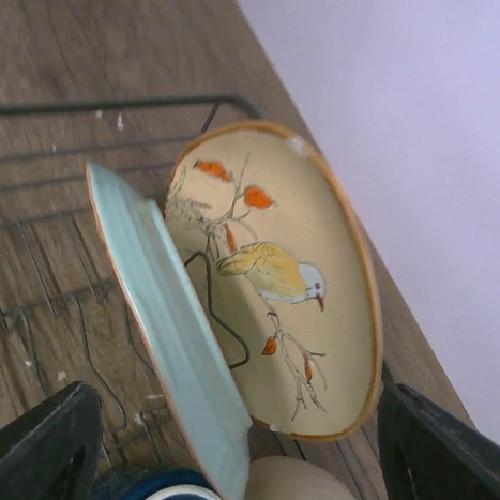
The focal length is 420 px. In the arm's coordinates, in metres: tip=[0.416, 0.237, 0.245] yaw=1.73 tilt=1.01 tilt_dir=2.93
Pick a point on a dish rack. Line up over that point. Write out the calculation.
Dish rack: pixel (11, 307)
Going straight down, the gripper lands at: (69, 444)
Error right in the picture ≈ -0.053 m
Error up in the picture ≈ 0.086 m
Picture right, in the arm's axes = (cos(yaw), sin(yaw)) = (cos(1.73), sin(1.73)) = (-0.159, 0.987)
Picture up, in the arm's axes = (-sin(yaw), cos(yaw)) = (-0.987, -0.159)
Move = error right * picture right + error up * picture up = -0.053 * (-0.159, 0.987) + 0.086 * (-0.987, -0.159) = (-0.076, -0.066) m
Goal = tip + move = (0.416, 0.237) + (-0.076, -0.066) = (0.340, 0.171) m
Distance to move = sqrt((-0.076)^2 + (-0.066)^2) = 0.101 m
Lined up before the move (within 0.02 m)? 0.101 >= 0.02, so no
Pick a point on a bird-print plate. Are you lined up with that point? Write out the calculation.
Bird-print plate: pixel (264, 229)
Going straight down, the gripper lands at: (69, 444)
Error right in the picture ≈ 0.074 m
Error up in the picture ≈ 0.119 m
Picture right, in the arm's axes = (cos(yaw), sin(yaw)) = (cos(1.73), sin(1.73)) = (-0.159, 0.987)
Picture up, in the arm's axes = (-sin(yaw), cos(yaw)) = (-0.987, -0.159)
Move = error right * picture right + error up * picture up = 0.074 * (-0.159, 0.987) + 0.119 * (-0.987, -0.159) = (-0.129, 0.054) m
Goal = tip + move = (0.416, 0.237) + (-0.129, 0.054) = (0.287, 0.291) m
Distance to move = sqrt((-0.129)^2 + 0.054^2) = 0.140 m
Lined up (within 0.02 m)? 0.140 >= 0.02, so no
